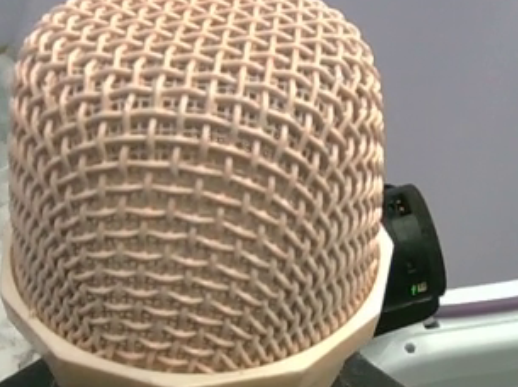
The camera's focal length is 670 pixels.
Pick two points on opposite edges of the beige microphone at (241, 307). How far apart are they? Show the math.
Real size ≈ 4.6 cm
Opposite edges: (7, 307), (379, 307)
Size in the image = 379 − 7 = 372 px
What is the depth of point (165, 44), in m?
0.066
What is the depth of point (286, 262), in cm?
6.9
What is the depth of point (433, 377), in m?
0.367
